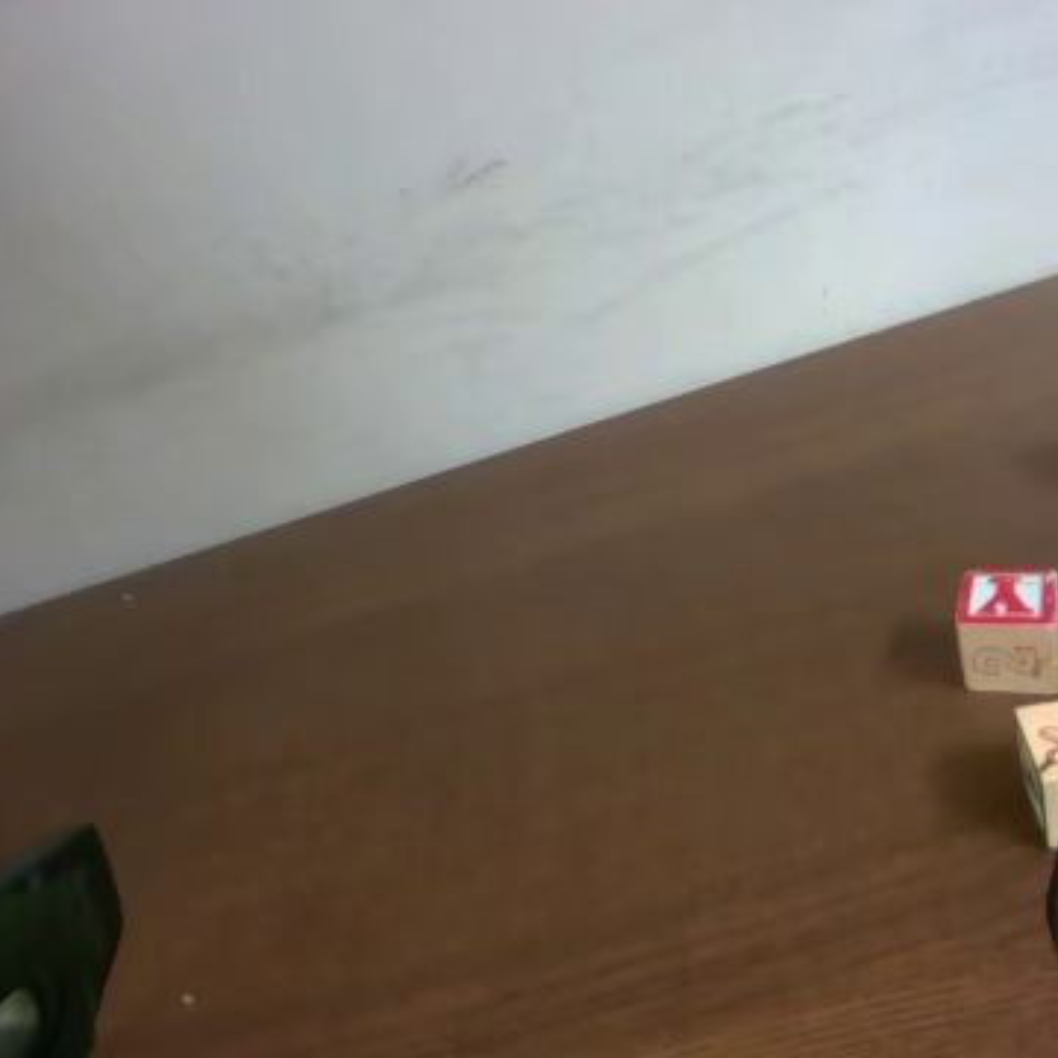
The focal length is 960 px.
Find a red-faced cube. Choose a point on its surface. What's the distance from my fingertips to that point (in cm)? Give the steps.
Where the fingertips would meet: pixel (583, 868), depth ≈ 9.5 cm
Red-faced cube: pixel (1009, 615), depth ≈ 31.4 cm
Ahead = object depth - fingertip depth = 31.4 - 9.5 = 21.9 cm
Right of the fingertips ≈ 13.9 cm
Down from the fingertips ≈ -0.6 cm
Total distance = √(ahead² + right² + down²) = √(21.9² + 13.9² + (-0.6)²) = 25.9 cm
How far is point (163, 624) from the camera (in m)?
0.583
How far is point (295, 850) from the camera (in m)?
0.373
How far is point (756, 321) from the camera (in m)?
0.611
